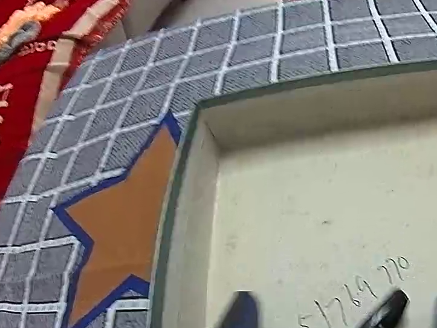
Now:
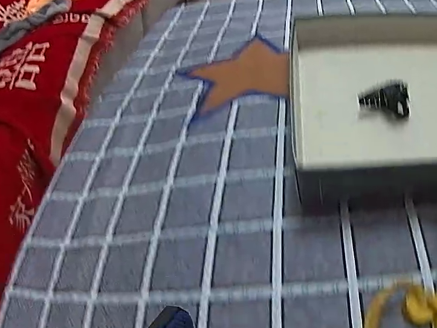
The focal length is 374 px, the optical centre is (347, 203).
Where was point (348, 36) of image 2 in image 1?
[306, 120]
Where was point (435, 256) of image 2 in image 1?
out of view
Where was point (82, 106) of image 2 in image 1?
hidden
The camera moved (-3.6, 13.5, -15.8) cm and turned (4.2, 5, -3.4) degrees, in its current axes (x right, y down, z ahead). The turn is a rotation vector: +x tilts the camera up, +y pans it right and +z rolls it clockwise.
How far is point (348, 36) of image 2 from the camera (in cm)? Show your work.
In image 1: (306, 120)
Lens distortion: too large to triangulate
Estimated depth ≈ 34.4 cm
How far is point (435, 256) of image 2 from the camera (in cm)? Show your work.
In image 1: out of view, so can't triangulate
Estimated depth ≈ 20.1 cm
